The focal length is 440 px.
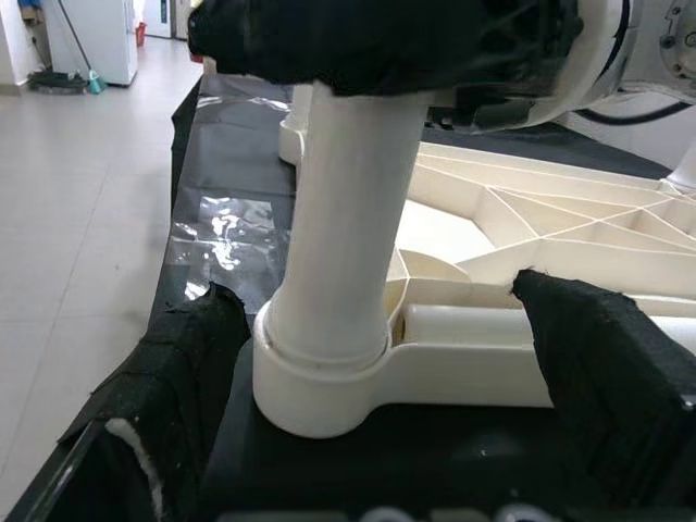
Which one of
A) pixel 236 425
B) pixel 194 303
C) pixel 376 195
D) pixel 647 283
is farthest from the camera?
pixel 647 283

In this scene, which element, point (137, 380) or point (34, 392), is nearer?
point (137, 380)

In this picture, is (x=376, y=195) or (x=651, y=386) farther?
(x=376, y=195)

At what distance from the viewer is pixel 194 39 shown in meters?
0.108

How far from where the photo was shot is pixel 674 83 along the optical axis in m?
0.170

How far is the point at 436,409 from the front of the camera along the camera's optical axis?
0.207 metres

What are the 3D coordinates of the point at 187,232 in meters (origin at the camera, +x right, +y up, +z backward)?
(-0.117, 0.016, -0.306)

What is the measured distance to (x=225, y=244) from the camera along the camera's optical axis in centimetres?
30.0

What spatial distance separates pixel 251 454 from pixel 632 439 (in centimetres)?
14.5

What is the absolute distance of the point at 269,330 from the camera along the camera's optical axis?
0.177 metres

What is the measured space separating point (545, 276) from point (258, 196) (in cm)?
30.9

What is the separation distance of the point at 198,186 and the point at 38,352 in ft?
2.923

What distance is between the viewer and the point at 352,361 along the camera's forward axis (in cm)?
17.0

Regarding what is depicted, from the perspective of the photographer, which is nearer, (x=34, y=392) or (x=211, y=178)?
(x=211, y=178)

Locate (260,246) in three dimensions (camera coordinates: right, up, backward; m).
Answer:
(-0.065, 0.006, -0.305)

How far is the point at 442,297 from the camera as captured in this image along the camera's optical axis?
20.4 centimetres

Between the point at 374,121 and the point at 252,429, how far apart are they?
0.435 ft

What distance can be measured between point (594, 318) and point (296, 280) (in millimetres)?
107

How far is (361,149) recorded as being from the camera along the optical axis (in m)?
0.133

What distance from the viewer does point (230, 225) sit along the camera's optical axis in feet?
1.063

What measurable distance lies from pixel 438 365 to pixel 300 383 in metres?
0.064

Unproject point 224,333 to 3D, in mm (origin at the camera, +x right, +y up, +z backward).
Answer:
(-26, -16, -88)

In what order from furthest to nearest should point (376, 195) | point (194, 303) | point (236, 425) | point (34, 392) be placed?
point (34, 392) > point (236, 425) > point (376, 195) > point (194, 303)
